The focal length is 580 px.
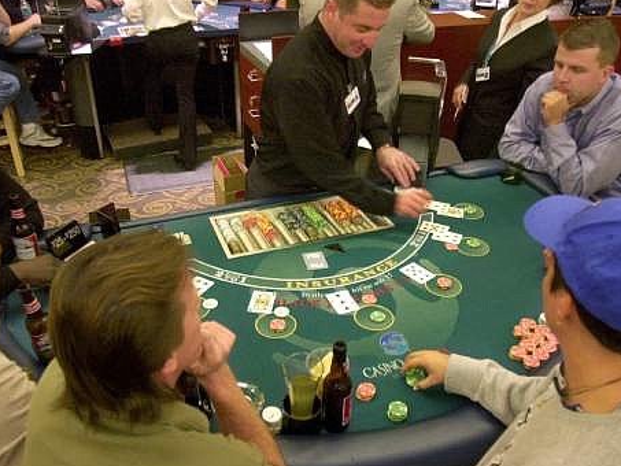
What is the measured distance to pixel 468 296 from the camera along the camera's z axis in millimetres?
1952

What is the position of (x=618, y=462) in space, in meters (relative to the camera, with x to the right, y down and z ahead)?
(0.54, 0.40, 0.99)

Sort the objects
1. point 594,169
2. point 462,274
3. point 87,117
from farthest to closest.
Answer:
point 87,117, point 594,169, point 462,274

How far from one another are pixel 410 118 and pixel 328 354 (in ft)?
5.88

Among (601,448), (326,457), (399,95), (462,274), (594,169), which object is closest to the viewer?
(601,448)

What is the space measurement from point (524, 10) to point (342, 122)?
5.19 ft

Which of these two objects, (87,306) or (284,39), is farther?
(284,39)

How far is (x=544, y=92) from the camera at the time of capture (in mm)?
2697

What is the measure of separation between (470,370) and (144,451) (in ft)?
2.98

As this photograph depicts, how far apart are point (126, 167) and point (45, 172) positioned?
632 millimetres

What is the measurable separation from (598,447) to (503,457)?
23 centimetres

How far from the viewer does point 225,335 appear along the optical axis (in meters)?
1.43

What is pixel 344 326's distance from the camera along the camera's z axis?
5.89 feet

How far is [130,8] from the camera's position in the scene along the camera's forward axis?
175 inches

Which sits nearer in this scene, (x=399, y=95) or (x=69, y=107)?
(x=399, y=95)

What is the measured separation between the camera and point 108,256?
3.52 ft

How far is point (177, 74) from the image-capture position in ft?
15.0

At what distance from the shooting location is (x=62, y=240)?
6.65ft

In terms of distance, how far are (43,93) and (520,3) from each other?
430 centimetres

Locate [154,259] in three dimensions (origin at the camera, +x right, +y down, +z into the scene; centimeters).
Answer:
(-29, 5, 109)

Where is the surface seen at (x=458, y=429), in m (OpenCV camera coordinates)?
(0.39, 0.52, 1.51)

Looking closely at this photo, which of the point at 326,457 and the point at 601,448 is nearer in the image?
the point at 601,448

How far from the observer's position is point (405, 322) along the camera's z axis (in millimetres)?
1829
